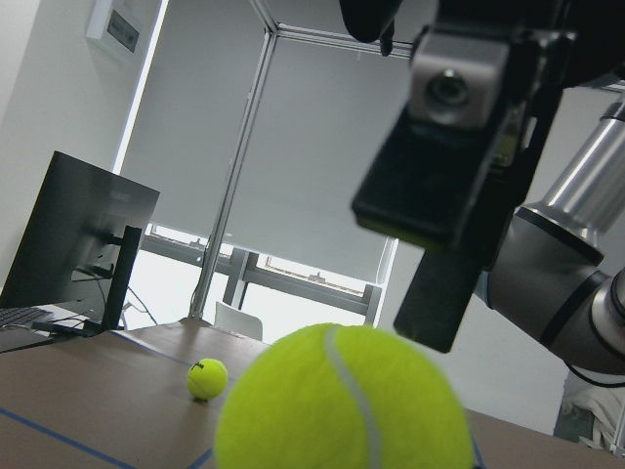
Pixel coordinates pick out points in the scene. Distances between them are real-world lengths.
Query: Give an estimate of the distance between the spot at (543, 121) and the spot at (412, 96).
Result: 9.1 cm
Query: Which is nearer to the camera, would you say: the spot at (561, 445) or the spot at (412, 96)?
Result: the spot at (412, 96)
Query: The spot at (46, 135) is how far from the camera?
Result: 220.4 cm
